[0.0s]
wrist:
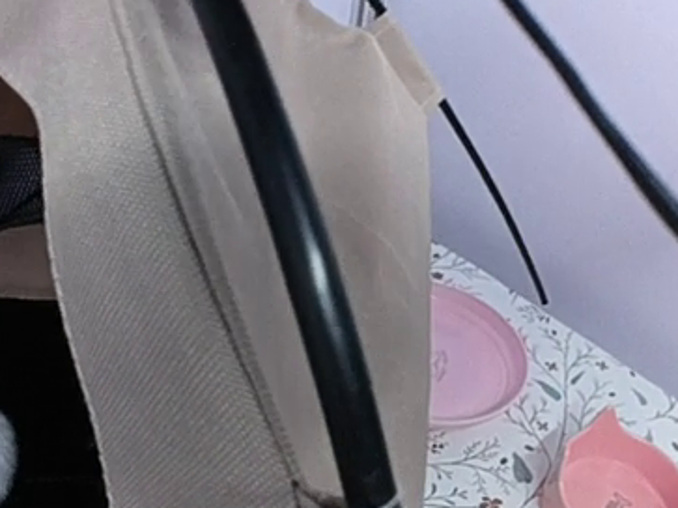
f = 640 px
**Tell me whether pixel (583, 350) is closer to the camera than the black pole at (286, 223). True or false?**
False.

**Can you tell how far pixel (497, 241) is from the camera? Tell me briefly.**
The camera is separated from pixel (497, 241) by 29.5 inches.

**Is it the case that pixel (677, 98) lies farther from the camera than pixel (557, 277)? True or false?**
False.

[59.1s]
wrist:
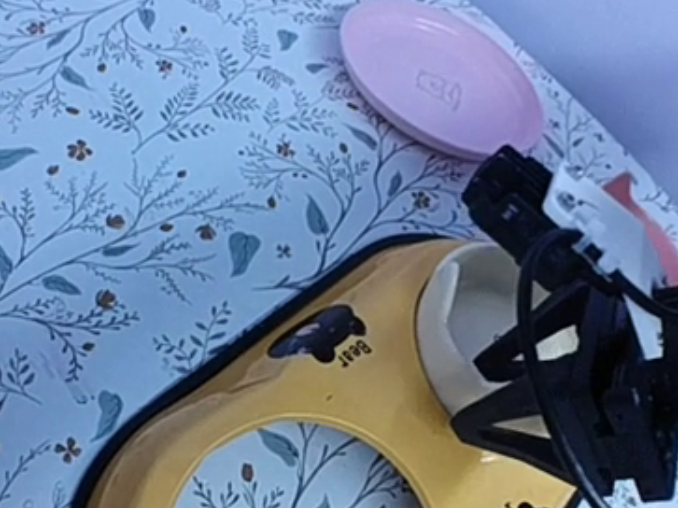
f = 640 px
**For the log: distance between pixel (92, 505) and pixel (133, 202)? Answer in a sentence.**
The real-world distance between pixel (92, 505) and pixel (133, 202) is approximately 7.3 inches.

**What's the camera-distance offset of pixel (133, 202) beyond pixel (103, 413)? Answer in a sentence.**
With pixel (103, 413) set to zero depth, pixel (133, 202) sits at 3.0 inches.

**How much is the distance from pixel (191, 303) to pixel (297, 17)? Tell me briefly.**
The 3D distance between pixel (191, 303) and pixel (297, 17) comes to 12.2 inches.

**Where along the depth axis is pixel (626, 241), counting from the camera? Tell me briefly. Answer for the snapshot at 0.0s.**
Pixel (626, 241) is at a depth of 24.9 inches.

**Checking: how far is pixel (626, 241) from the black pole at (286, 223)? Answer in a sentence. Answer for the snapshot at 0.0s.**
The 3D distance between pixel (626, 241) and the black pole at (286, 223) comes to 25.3 inches.

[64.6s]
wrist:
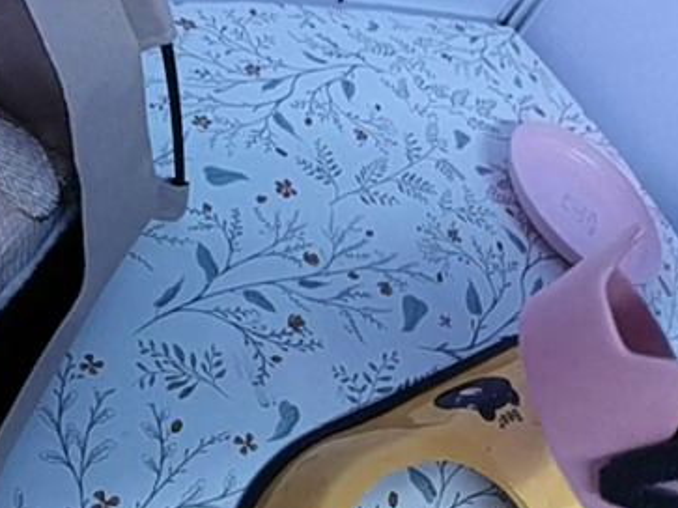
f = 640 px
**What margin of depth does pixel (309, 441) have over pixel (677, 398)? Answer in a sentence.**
Seen from the camera, pixel (309, 441) lies further off than pixel (677, 398) by about 5.6 inches.

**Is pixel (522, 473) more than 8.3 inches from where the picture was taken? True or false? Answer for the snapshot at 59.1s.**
True.

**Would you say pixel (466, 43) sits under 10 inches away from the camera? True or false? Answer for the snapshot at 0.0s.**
False.

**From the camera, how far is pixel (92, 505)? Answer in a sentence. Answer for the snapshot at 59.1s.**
Seen from the camera, pixel (92, 505) lies at a depth of 10.2 inches.

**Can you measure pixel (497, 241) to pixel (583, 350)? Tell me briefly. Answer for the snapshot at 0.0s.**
The distance separating pixel (497, 241) and pixel (583, 350) is roughly 6.9 inches.

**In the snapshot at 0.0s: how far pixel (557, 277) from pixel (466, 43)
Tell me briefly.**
The Euclidean distance from pixel (557, 277) to pixel (466, 43) measures 11.3 inches.

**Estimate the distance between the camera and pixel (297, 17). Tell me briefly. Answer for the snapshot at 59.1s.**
In camera coordinates, pixel (297, 17) has a depth of 21.4 inches.

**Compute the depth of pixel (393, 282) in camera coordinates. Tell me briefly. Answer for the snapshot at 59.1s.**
The range from the camera to pixel (393, 282) is 14.0 inches.

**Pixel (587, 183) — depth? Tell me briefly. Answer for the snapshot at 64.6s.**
The picture puts pixel (587, 183) at a depth of 25.2 inches.

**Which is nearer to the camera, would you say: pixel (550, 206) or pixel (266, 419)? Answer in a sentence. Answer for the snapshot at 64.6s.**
Comparing pixel (550, 206) with pixel (266, 419), the nearer to the camera is pixel (266, 419).

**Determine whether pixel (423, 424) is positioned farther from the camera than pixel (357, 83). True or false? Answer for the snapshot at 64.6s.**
False.

